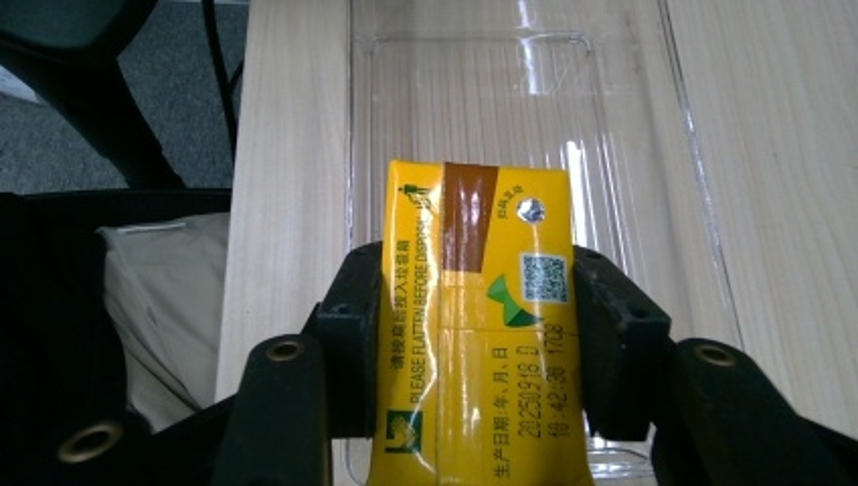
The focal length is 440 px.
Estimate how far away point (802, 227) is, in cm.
26.8
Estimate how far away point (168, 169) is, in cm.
49.2
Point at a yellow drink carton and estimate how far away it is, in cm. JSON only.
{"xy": [476, 312], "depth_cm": 7.4}
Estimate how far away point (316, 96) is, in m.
0.279
